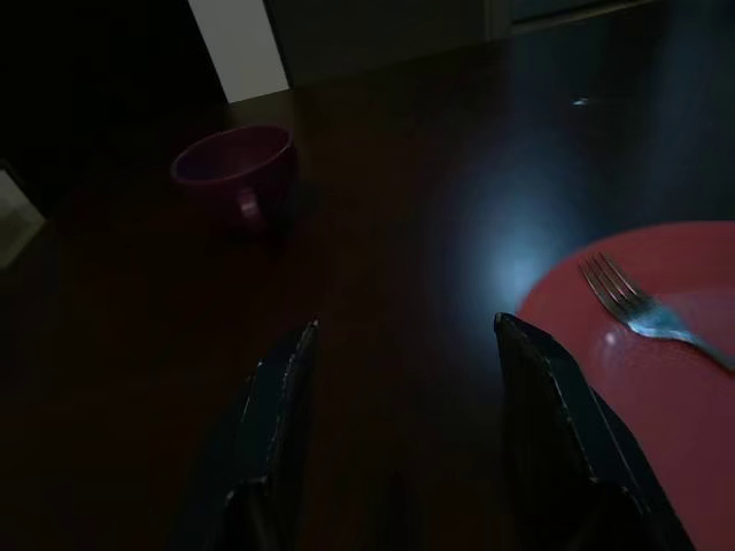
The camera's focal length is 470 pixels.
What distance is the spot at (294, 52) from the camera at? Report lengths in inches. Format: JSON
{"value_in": 37.6}
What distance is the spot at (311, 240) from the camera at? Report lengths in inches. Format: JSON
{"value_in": 13.8}
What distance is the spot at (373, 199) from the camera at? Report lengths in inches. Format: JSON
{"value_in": 15.1}
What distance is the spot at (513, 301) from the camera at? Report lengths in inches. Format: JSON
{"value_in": 10.2}
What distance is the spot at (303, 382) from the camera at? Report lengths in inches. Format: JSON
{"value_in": 3.5}
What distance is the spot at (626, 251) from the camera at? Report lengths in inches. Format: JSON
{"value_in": 9.9}
